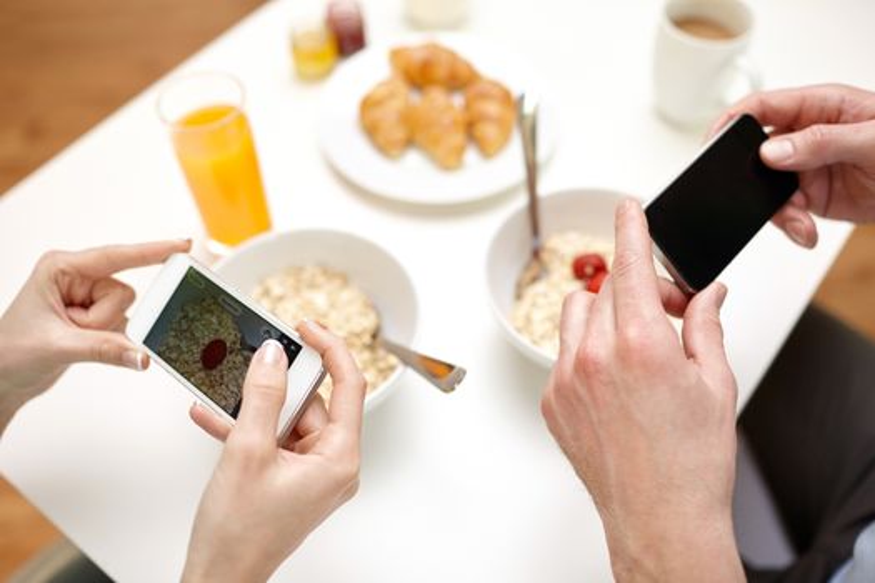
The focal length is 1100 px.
the drinking glass at (217, 155) length: 14 centimetres
true length of the white smartphone at (217, 340): 13 centimetres
the white plate at (414, 160) longest dimension: 21 centimetres
